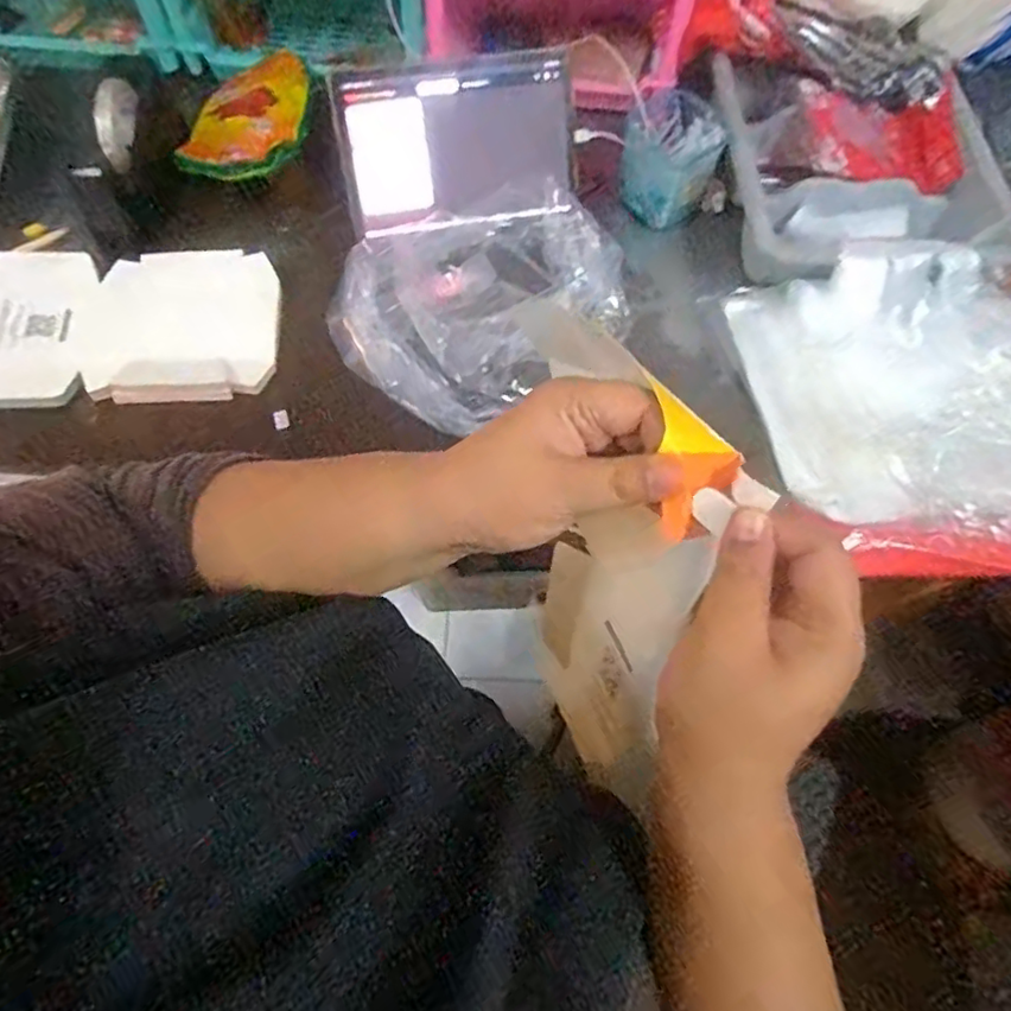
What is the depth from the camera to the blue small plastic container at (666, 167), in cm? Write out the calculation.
Opposite edges: (671, 88), (671, 227)
Physical span across the line of sight ≈ 16.0 cm
Apparent span = 227 − 88 = 139 px
Focal length ≈ 690 px
Distance = focal length × physical span ÷ apparent span = 690 × 16.0 ÷ 139 = 79.4 cm
